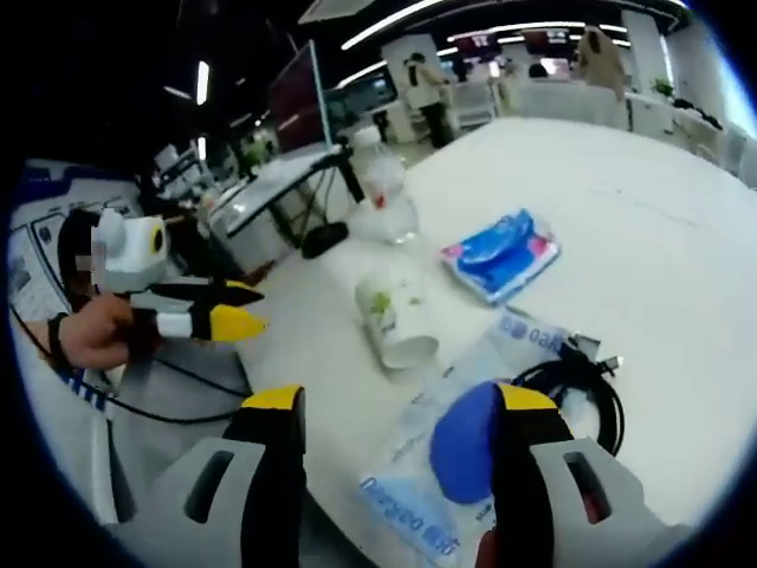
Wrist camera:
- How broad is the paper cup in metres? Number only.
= 0.053
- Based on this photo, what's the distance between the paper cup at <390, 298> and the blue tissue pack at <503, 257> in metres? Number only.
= 0.140
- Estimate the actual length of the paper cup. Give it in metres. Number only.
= 0.090
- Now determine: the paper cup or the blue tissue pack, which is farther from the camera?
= blue tissue pack
